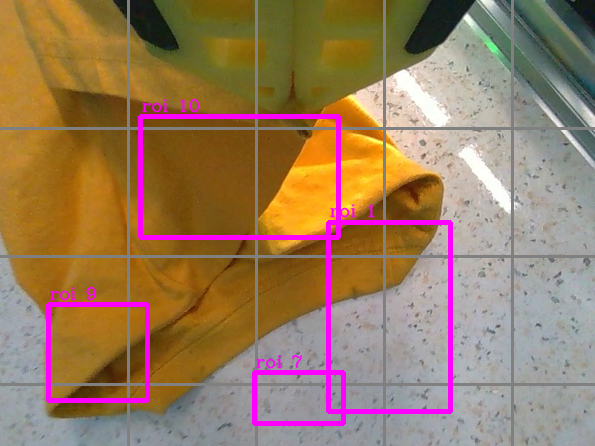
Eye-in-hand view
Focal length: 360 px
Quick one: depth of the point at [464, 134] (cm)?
18.8
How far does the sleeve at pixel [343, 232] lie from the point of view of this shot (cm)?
18.4
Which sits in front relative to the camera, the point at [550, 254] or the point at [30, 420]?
point at [550, 254]
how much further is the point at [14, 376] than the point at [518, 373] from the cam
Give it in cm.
3.7
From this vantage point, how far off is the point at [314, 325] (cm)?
18.8
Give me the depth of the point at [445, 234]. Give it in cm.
18.3
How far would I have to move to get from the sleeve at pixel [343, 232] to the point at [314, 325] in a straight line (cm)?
5.1
